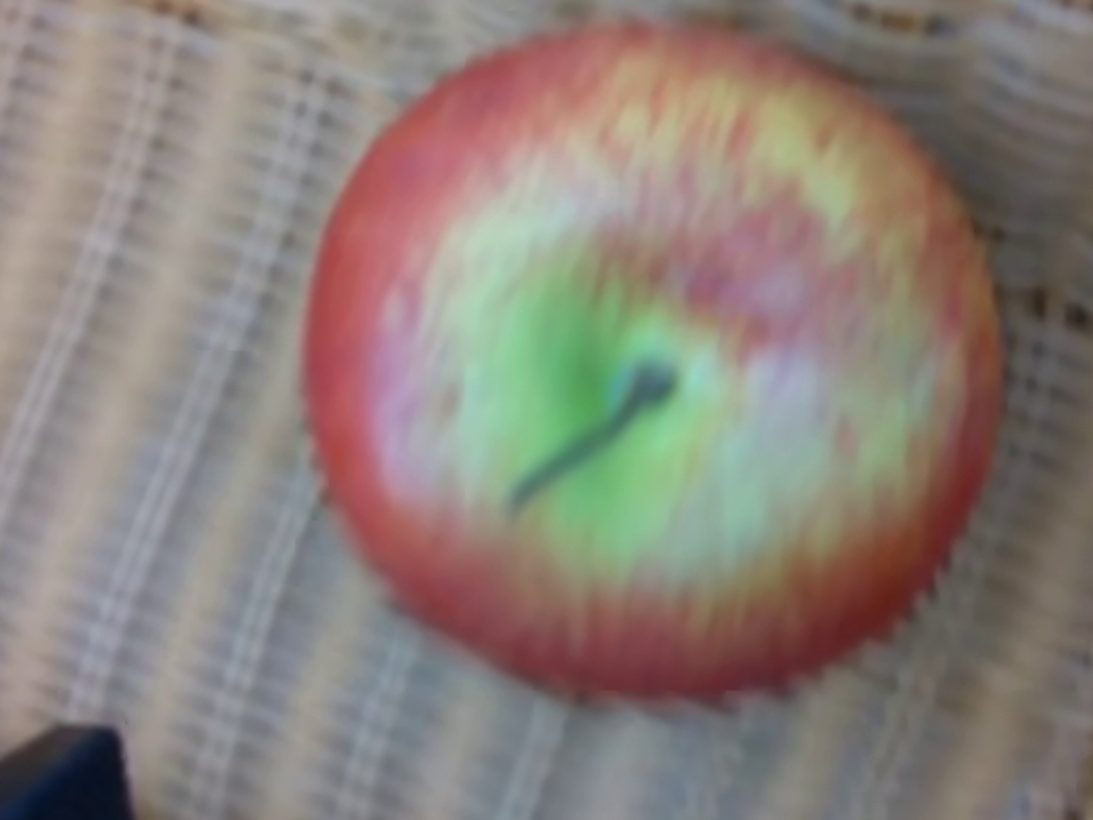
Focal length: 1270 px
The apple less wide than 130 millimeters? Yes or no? Yes.
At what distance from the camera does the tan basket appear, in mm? The depth is 205 millimeters.
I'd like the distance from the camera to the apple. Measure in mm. 123 millimeters from the camera.
